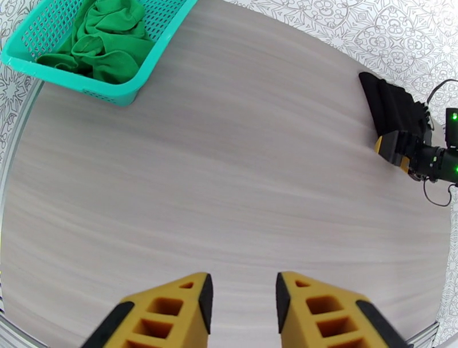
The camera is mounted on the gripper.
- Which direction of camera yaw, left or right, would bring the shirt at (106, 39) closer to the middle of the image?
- left
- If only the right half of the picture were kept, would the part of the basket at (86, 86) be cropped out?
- yes
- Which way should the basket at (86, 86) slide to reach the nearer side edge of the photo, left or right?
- left
